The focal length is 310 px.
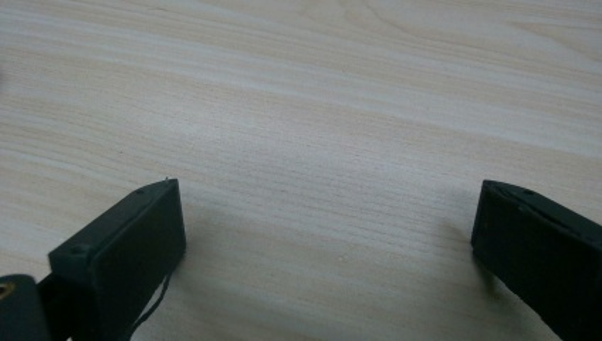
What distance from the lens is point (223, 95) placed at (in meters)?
0.126

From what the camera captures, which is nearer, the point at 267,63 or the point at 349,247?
the point at 349,247

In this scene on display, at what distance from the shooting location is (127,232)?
0.061 meters

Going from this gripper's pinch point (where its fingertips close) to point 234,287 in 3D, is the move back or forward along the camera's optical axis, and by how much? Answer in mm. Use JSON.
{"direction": "back", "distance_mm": 20}

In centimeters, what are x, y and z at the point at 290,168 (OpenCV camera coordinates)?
(-0.4, -0.1, 11.1)

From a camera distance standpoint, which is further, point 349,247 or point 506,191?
point 349,247

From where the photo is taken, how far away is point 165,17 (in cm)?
14.8

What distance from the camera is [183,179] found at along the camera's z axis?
10.9cm

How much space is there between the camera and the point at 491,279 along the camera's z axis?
94 millimetres

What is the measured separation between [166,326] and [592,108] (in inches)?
6.86

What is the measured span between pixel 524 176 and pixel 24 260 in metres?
0.169

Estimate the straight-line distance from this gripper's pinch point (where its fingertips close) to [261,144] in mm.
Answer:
28

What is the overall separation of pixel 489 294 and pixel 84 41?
189 millimetres

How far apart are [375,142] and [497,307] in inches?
2.53

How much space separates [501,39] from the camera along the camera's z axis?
14.2 cm

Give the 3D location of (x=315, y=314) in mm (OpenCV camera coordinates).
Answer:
(4, 42, 89)

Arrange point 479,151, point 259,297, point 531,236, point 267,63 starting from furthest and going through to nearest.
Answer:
point 267,63
point 479,151
point 259,297
point 531,236

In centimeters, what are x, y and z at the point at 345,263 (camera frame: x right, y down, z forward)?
(1.4, 2.9, 9.6)

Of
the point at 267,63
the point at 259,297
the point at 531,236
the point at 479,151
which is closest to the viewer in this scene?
the point at 531,236

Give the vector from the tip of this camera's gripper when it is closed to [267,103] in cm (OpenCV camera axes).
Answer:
(-2.2, -3.4, 1.2)

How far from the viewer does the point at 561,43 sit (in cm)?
14.1

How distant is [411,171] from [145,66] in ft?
0.389

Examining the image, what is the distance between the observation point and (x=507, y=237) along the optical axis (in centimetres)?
7.1

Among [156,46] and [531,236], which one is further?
[156,46]

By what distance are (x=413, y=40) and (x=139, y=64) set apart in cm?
12.3

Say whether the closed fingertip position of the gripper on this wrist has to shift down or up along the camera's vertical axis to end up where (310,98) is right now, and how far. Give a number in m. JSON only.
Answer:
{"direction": "up", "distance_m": 0.035}

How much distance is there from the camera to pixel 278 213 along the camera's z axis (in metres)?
0.103
